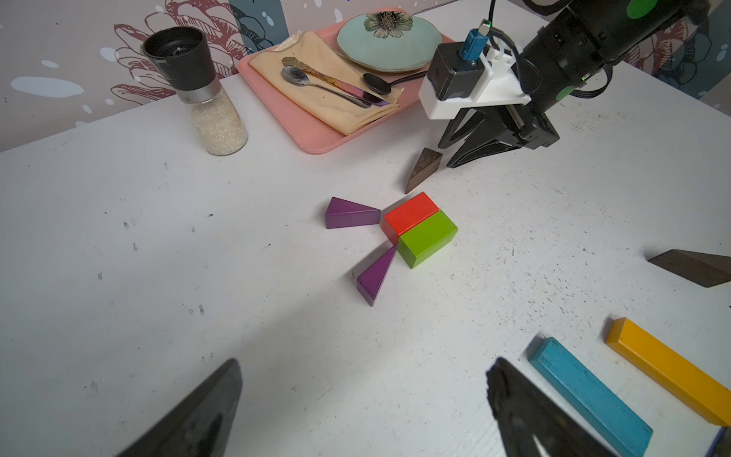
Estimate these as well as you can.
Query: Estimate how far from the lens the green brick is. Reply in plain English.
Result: Depth: 27.9 cm.
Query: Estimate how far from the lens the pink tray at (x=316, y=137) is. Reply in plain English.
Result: Depth: 38.2 cm.
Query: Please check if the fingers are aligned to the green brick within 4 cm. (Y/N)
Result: N
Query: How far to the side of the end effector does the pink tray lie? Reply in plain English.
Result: Estimate: 7.1 cm left.
